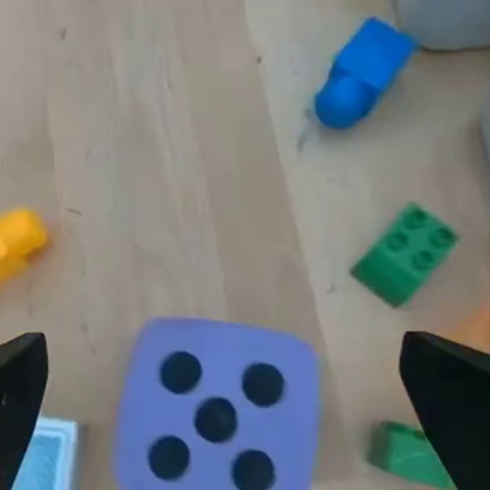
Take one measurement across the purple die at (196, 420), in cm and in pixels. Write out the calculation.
True size ≈ 7.7 cm
Edge pixels: (121, 410), (316, 438)
Size in the image = sqrt((316 - 121)^2 + (438 - 410)^2) = 197 px
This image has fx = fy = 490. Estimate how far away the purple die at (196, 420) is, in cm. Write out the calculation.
Distance = focal length * true size / size in the image = 490 * 7.7 / 197 = 19.2 cm
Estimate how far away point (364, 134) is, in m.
0.294
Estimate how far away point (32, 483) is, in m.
0.247
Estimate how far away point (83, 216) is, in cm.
29.9
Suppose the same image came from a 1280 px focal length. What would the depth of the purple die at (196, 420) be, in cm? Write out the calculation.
Distance = focal length * true size / size in the image = 1280 * 7.7 / 197 = 50.0 cm
